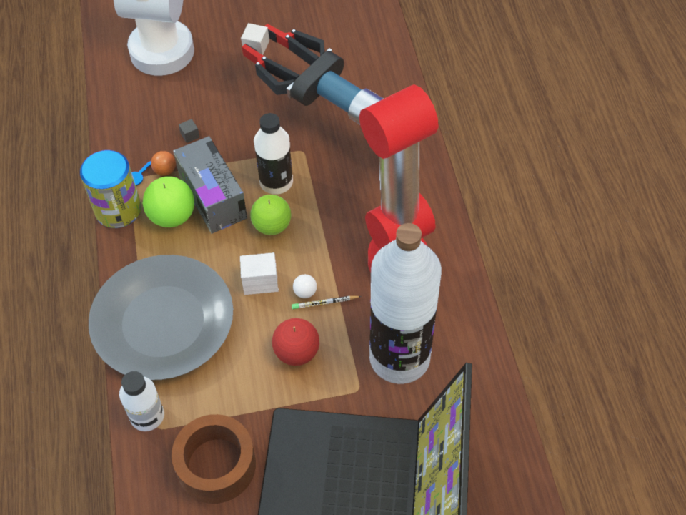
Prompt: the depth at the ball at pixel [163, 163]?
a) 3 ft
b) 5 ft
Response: b

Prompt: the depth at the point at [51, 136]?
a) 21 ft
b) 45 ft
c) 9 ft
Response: c

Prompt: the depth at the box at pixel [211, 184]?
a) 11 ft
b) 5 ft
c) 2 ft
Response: b

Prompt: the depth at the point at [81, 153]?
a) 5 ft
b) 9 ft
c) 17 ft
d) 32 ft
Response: b

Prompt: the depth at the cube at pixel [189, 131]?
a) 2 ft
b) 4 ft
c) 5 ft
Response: c

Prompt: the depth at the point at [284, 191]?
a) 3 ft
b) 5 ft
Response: b

